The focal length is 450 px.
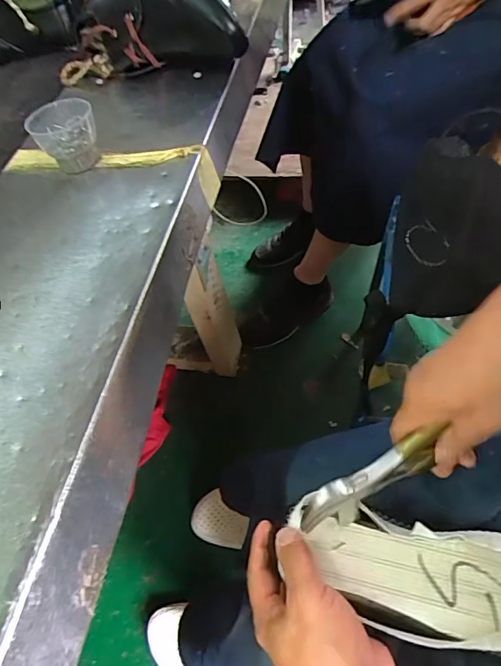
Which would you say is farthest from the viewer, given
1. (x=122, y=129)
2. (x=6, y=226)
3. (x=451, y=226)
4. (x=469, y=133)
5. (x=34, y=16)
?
(x=469, y=133)

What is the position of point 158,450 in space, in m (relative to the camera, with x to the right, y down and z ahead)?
(-0.208, 0.266, 1.022)

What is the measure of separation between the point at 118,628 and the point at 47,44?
1.04 m

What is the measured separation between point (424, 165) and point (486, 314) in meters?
0.36

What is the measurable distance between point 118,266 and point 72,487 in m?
0.18

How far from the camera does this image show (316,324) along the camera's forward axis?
3.715ft

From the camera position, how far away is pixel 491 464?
366 mm

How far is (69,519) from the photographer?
10.66 inches

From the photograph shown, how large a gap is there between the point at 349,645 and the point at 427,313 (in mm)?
359

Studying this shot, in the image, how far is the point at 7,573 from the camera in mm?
257

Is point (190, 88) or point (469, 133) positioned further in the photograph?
point (469, 133)

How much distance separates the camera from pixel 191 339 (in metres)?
1.10

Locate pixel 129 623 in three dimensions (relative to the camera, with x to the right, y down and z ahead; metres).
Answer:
(-0.230, 0.550, 0.849)

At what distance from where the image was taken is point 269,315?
1.17 metres

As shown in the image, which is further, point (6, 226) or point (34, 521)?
point (6, 226)

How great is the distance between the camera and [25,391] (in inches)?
12.94

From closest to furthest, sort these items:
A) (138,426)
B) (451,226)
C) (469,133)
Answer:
(138,426)
(451,226)
(469,133)

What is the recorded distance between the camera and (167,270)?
1.262 feet

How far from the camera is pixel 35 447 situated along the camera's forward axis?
0.986 feet

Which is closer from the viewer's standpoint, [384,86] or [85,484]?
[85,484]

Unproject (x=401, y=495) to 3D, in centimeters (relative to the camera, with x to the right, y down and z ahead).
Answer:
(12.6, 13.6, 37.8)

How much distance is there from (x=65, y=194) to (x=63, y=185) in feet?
0.04
